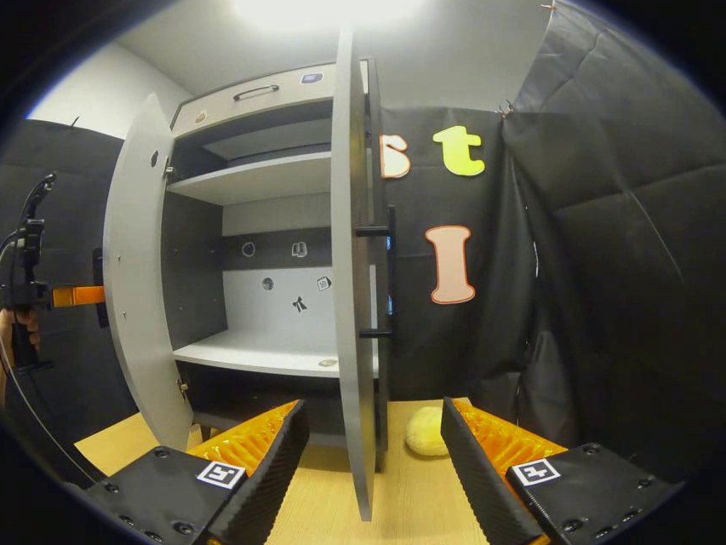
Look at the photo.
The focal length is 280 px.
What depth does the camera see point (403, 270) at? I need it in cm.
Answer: The depth is 96.5 centimeters.
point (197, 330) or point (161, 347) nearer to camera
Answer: It looks like point (161, 347) is nearer.
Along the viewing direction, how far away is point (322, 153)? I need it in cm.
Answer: It's 43.4 centimeters away.
